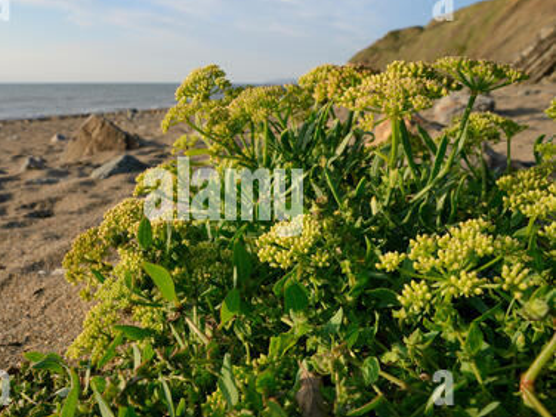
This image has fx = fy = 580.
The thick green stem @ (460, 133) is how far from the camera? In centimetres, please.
33.1

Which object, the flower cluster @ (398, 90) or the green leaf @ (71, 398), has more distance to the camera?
flower cluster

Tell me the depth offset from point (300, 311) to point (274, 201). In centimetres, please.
6.3

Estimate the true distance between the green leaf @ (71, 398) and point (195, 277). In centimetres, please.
10.0

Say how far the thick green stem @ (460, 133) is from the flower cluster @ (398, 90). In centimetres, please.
5.4

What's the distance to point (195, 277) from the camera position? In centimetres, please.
32.9

